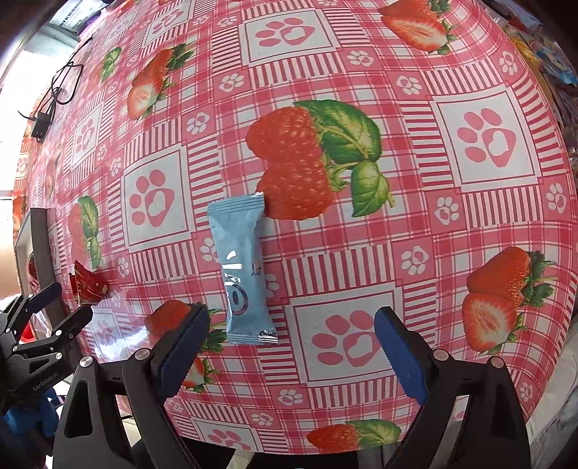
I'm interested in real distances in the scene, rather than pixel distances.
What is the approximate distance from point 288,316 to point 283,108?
0.156 metres

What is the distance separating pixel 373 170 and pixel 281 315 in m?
0.123

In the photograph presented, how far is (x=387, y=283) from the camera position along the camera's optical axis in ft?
0.481

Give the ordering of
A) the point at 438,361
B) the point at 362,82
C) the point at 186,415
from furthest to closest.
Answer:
the point at 186,415 > the point at 362,82 > the point at 438,361

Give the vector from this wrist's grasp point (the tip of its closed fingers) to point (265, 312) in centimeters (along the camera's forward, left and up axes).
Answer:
(2.4, 2.0, -1.1)

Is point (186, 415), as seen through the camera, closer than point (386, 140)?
No

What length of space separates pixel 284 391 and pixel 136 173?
24.4 centimetres

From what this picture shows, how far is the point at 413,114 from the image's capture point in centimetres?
12.9

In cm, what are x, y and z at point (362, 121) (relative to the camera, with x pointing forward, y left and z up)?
(13.6, -5.1, 9.0)

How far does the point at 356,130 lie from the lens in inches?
5.44

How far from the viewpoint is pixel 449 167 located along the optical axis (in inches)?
5.10

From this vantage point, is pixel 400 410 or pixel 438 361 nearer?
pixel 438 361

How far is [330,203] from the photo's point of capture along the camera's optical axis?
147 millimetres

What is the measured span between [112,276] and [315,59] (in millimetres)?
291

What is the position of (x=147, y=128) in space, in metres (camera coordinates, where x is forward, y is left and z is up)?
(0.161, 0.140, 0.115)

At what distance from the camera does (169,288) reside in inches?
6.81

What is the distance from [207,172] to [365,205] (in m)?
0.119

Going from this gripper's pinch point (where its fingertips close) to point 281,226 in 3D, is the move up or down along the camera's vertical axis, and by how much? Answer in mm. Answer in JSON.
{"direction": "up", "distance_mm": 50}

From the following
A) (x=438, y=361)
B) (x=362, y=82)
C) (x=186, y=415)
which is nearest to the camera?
(x=438, y=361)

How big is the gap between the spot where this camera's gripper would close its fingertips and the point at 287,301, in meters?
0.030

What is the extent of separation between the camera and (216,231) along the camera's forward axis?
0.152 meters

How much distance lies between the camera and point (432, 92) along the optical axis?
4.82 inches

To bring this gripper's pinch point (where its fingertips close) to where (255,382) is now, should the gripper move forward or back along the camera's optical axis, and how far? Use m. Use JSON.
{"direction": "forward", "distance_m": 0.042}

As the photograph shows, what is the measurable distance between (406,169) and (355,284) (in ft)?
0.296

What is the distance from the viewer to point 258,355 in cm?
16.7

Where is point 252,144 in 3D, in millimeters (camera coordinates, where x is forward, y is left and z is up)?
(149, 28, 74)
